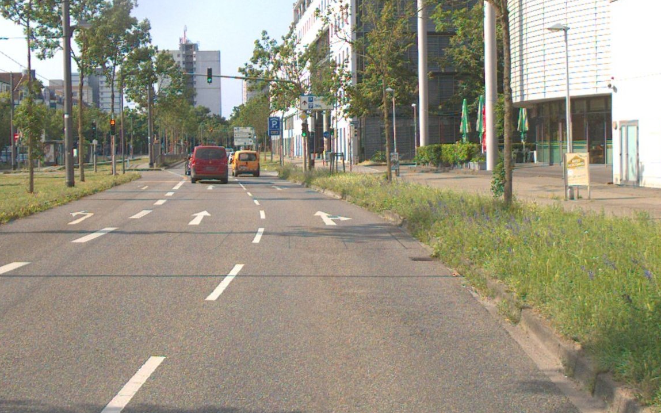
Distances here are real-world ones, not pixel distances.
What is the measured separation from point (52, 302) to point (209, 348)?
267 centimetres

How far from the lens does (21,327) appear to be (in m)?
7.74

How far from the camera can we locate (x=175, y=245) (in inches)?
573

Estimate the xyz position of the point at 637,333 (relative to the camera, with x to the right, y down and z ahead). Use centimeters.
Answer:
(202, 79, 625)

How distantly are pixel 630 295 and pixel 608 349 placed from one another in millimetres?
799

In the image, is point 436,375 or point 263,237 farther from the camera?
point 263,237

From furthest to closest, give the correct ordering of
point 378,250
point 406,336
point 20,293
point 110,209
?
point 110,209
point 378,250
point 20,293
point 406,336

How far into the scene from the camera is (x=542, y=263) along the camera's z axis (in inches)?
362

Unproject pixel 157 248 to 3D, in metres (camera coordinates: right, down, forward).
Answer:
(-2.61, 0.60, 13.97)

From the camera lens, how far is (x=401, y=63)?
257 feet

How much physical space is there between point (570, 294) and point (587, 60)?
38715mm

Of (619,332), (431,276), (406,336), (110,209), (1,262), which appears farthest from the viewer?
(110,209)

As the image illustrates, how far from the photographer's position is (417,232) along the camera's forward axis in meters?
16.9

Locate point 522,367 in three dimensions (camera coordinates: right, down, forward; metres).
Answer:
(1.35, 1.07, 6.65)

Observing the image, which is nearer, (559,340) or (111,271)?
(559,340)

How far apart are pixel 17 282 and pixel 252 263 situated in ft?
10.2

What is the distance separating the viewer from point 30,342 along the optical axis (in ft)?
23.5

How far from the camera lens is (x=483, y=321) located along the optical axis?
827 centimetres

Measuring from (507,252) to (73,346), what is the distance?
4.86m

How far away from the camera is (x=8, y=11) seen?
3030cm

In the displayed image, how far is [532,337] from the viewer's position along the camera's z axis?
25.1ft

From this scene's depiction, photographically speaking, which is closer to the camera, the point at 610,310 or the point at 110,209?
the point at 610,310

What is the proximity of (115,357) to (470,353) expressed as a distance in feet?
8.65
